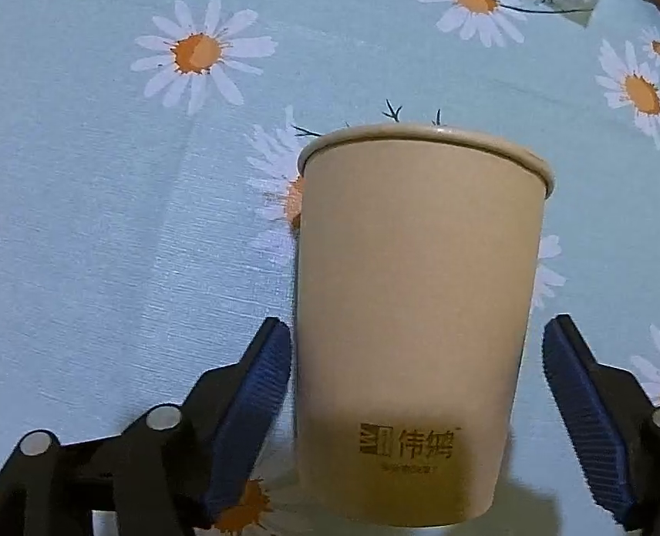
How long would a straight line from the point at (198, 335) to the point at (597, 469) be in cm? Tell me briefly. Estimated: 11.6 cm.
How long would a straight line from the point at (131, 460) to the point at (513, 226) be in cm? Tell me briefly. Estimated: 8.9 cm.
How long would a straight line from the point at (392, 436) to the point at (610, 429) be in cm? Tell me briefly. Estimated: 4.4 cm.
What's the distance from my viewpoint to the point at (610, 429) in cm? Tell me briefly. Maybe 7.2 cm.
